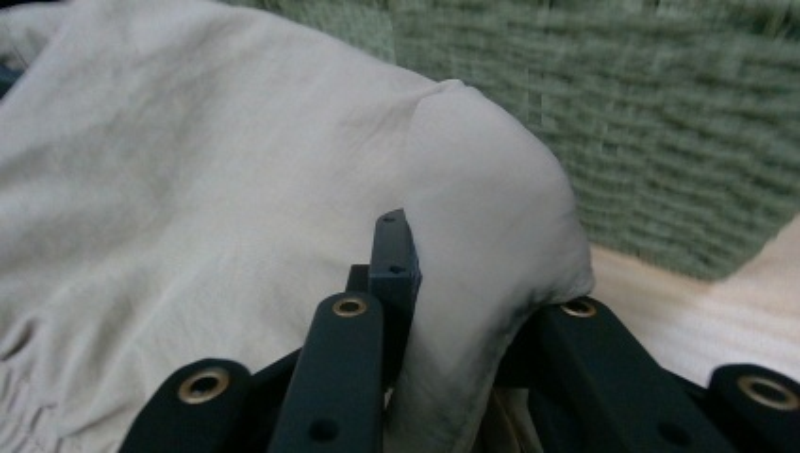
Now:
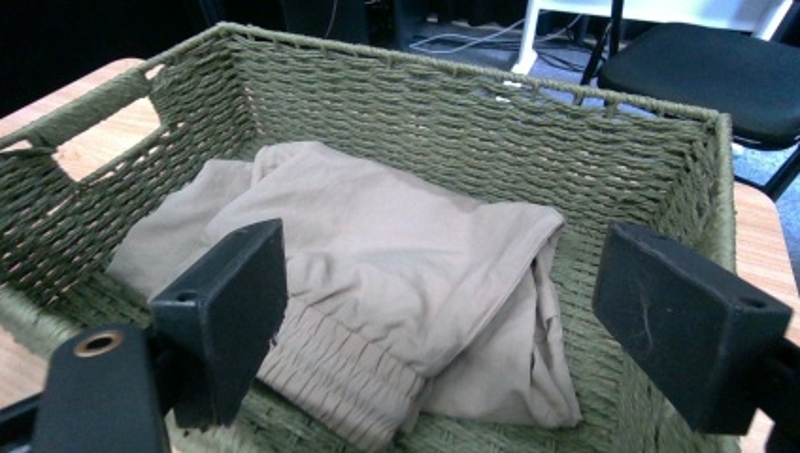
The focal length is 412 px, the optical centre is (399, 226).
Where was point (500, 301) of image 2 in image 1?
out of view
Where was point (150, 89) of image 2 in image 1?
out of view
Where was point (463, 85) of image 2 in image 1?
out of view
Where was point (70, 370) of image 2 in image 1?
on the gripper
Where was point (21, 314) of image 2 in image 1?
out of view
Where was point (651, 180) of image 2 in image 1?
out of view
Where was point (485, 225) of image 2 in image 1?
out of view
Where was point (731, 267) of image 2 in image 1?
out of view
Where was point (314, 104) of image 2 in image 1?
out of view
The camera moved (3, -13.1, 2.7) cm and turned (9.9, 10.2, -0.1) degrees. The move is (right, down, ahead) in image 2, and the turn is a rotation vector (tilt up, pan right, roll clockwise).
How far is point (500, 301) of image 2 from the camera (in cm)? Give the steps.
Same point in image 1: out of view, so can't triangulate
Depth ~ 22.8 cm
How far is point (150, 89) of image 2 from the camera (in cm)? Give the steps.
Same point in image 1: out of view, so can't triangulate
Depth ~ 31.0 cm
